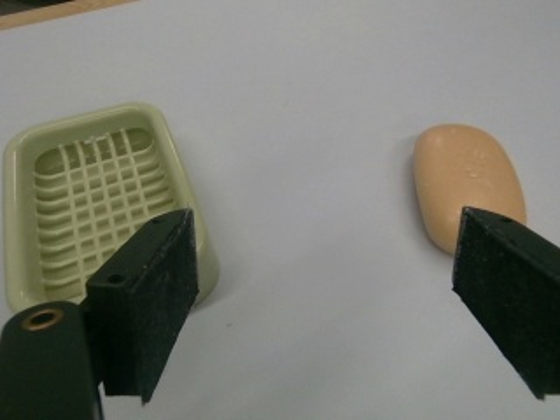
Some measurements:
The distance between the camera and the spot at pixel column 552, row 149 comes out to 25.1 cm.
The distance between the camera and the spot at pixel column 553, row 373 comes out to 6.7 cm.
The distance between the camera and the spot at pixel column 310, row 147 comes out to 24.8 cm.
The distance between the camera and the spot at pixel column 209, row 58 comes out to 30.4 cm.
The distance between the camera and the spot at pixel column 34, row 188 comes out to 19.9 cm.
